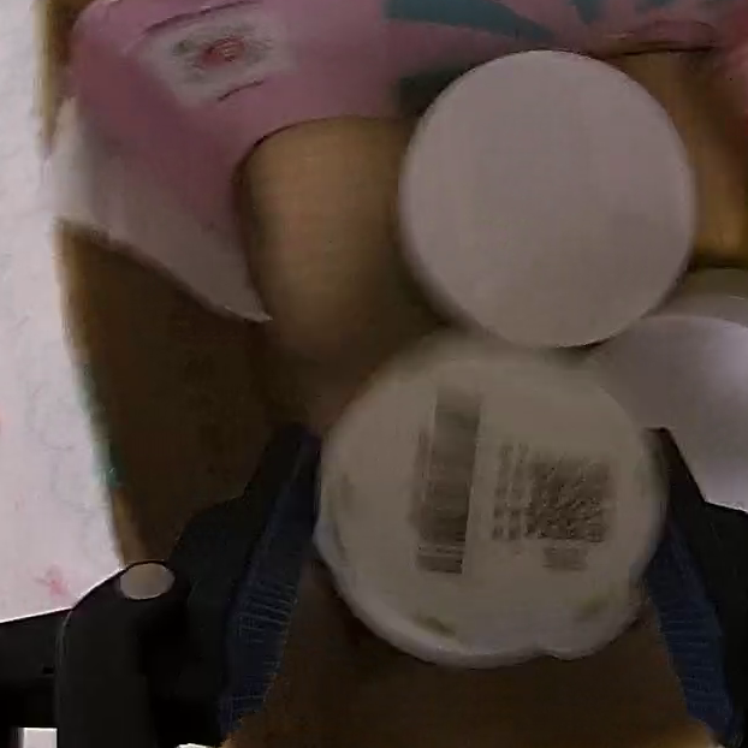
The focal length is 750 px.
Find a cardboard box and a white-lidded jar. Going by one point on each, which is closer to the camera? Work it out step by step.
Cardboard box: pixel (364, 743), depth ≈ 14.0 cm
White-lidded jar: pixel (545, 173), depth ≈ 17.0 cm
Depths: 14.0 < 17.0
Closer: cardboard box
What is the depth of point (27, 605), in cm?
19.8
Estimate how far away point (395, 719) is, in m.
0.148
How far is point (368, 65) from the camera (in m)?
0.183
